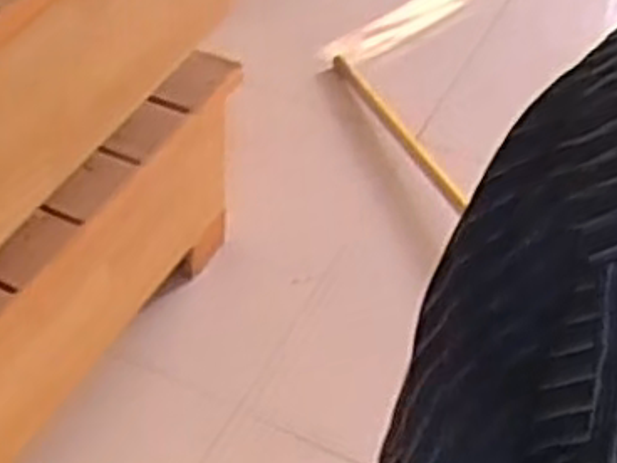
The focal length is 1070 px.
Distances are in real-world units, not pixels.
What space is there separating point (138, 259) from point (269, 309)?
31.3cm

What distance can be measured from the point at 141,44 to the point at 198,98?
19.7 centimetres

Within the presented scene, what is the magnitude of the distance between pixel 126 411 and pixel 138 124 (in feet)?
1.42

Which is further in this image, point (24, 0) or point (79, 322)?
point (79, 322)

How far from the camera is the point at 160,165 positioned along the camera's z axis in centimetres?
152.5

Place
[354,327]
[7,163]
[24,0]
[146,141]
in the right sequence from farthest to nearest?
1. [354,327]
2. [146,141]
3. [7,163]
4. [24,0]

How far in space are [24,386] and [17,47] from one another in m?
0.50

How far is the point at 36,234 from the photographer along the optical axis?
4.500 ft

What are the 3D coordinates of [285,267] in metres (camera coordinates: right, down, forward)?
(-0.040, 0.063, 1.878)

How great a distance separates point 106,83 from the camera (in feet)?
4.63

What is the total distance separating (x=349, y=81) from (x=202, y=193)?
0.64m

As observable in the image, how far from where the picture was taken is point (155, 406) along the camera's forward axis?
1.62m

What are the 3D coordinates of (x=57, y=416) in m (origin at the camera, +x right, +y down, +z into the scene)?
(-0.364, 0.271, 1.529)

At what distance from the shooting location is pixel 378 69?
7.584 ft

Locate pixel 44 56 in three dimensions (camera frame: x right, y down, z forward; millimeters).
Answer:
(-309, -206, 1227)

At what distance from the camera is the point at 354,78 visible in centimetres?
224.7

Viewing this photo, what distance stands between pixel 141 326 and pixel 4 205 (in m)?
0.44

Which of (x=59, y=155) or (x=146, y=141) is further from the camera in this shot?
(x=146, y=141)

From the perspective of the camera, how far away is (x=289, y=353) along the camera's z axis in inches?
69.94

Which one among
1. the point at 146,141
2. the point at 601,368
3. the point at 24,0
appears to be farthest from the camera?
the point at 146,141

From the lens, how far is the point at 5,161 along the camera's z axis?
1239 millimetres

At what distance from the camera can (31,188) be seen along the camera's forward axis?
4.355 feet

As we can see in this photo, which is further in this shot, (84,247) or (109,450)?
(109,450)
